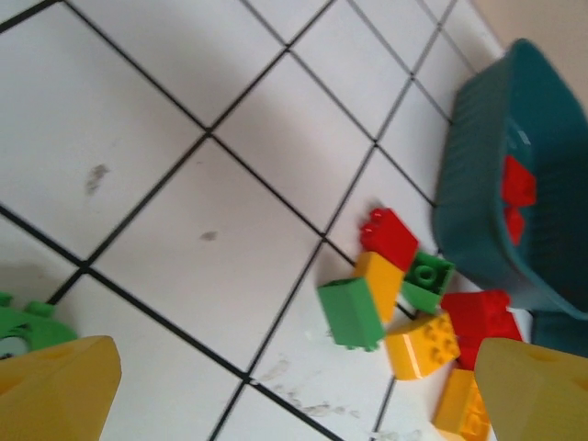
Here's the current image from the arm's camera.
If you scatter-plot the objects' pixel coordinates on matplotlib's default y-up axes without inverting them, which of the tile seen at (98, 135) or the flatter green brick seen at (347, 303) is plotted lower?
the tile
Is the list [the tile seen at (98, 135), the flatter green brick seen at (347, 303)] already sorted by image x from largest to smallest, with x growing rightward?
no
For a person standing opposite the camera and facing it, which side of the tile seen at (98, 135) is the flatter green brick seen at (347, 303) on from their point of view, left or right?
left
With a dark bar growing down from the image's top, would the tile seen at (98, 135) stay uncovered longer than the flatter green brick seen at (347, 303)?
no
